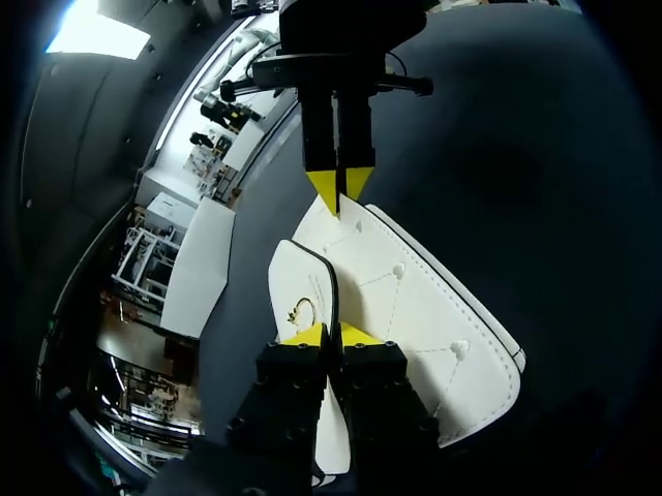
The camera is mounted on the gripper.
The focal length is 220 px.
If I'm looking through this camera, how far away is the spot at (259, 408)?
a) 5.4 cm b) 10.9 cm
a
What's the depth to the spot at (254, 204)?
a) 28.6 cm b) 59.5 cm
b
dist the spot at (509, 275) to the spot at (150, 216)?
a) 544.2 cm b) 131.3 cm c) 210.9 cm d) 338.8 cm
a
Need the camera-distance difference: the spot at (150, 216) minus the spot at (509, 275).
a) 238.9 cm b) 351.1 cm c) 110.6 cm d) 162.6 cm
b
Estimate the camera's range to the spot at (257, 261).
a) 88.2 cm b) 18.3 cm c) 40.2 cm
c
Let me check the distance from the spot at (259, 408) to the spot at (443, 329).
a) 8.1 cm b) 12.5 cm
a
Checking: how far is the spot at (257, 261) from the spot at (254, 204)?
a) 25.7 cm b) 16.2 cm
a
